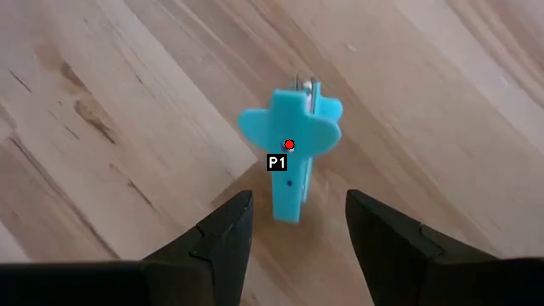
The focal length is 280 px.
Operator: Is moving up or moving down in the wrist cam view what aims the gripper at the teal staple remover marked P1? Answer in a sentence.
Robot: Move the hand up.
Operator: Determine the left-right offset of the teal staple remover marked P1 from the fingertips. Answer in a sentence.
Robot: It's 0.3 in left.
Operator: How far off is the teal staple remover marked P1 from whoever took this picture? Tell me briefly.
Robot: Somewhere near 3.6 in.
